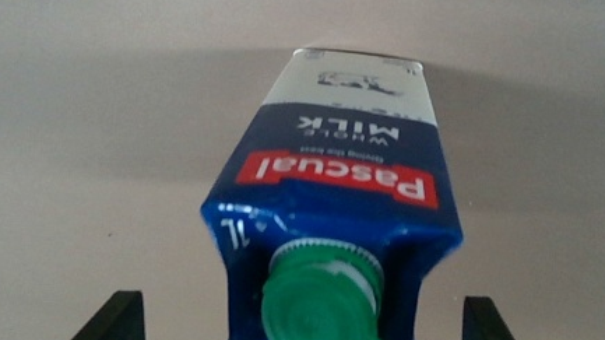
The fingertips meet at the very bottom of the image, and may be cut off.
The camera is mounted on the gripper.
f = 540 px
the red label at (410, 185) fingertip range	5.4cm
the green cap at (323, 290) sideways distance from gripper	0.7cm to the right
